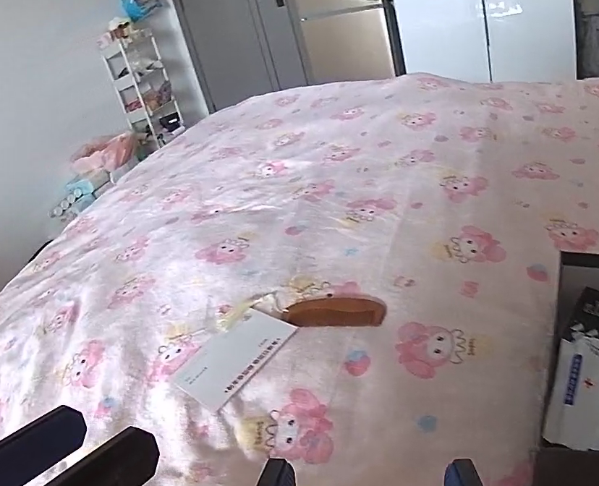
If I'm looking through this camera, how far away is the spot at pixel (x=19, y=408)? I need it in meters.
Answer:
I'd say 0.520 meters.
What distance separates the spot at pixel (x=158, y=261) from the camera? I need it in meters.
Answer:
It's about 0.751 meters away.
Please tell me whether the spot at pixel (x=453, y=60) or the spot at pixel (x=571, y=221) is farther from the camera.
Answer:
It would be the spot at pixel (x=453, y=60).
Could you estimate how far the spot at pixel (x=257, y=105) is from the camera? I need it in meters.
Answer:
Around 1.451 meters.
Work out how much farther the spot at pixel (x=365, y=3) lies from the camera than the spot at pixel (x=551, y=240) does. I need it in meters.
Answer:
Approximately 1.373 meters.
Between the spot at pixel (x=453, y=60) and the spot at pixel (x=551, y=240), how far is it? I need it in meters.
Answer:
That's roughly 1.610 meters.
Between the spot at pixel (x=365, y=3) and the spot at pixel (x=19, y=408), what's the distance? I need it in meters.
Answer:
2.076 meters or so.
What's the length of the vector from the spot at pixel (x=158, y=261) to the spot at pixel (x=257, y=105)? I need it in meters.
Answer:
I get 0.858 meters.
